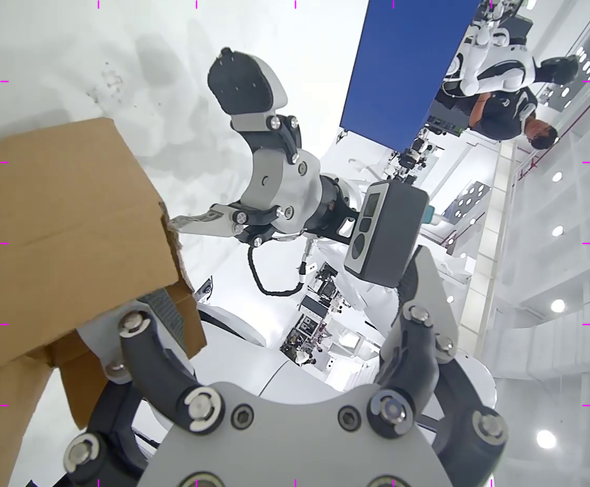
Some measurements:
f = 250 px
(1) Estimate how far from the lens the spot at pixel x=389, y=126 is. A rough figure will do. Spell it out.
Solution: one hundred one centimetres
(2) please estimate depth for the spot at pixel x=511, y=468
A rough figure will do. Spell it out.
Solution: four hundred ninety centimetres
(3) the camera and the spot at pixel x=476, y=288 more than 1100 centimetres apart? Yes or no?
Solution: no
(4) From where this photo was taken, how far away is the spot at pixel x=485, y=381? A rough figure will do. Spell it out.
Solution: forty-six centimetres
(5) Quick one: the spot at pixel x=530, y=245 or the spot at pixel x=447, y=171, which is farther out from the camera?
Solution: the spot at pixel x=447, y=171
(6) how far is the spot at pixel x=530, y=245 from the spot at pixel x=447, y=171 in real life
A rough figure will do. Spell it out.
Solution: three hundred twenty-three centimetres
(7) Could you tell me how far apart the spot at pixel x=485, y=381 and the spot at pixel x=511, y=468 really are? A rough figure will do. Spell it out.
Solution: seven hundred seventy-five centimetres
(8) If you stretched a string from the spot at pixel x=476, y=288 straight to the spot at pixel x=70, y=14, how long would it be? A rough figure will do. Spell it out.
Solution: nine hundred forty centimetres
